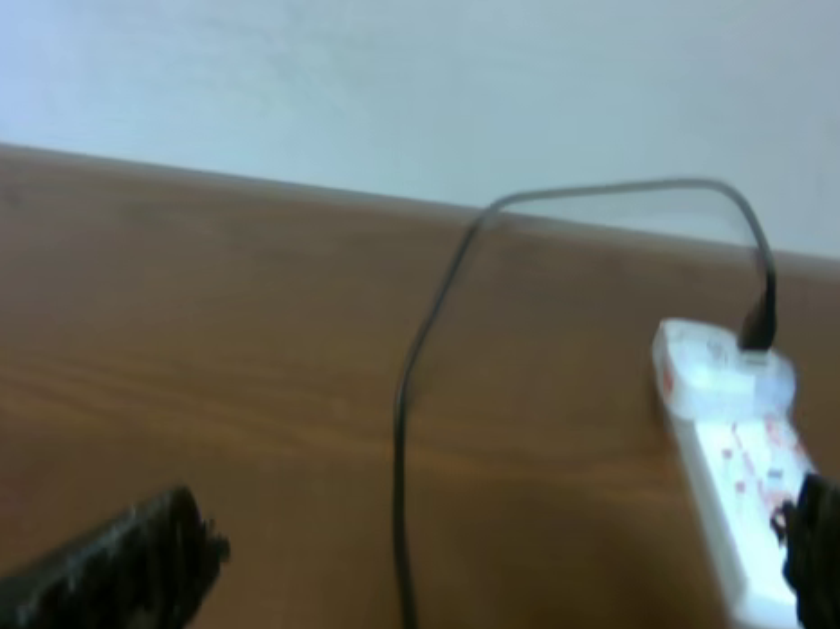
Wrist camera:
The distance separating the white adapter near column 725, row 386 from the fingertips is 25.1 centimeters.
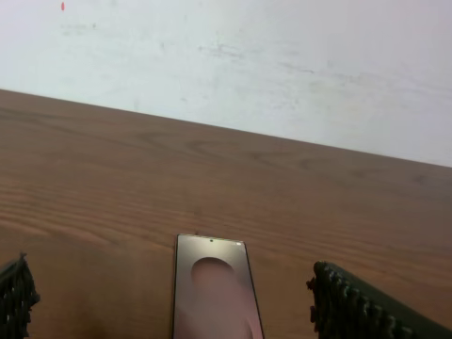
The distance separating the phone from the fingertips is 20.5 centimeters.
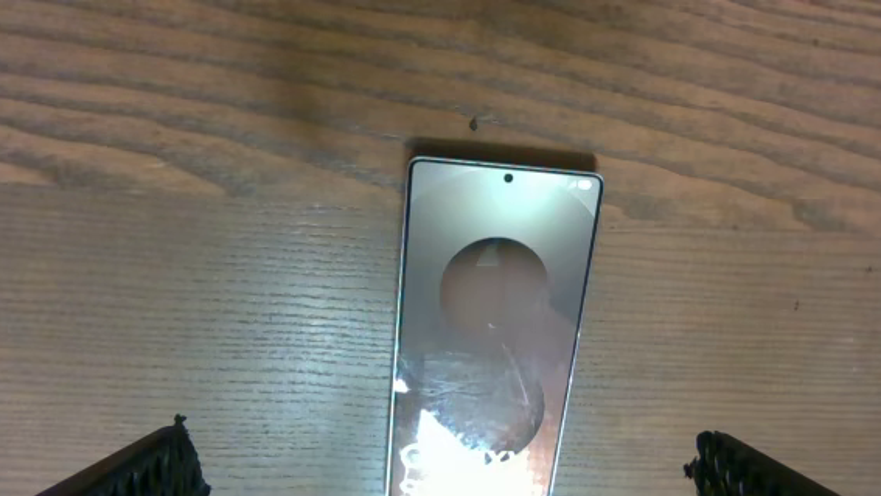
The distance separating the phone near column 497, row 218 from the fingertips is 12.1 centimeters.
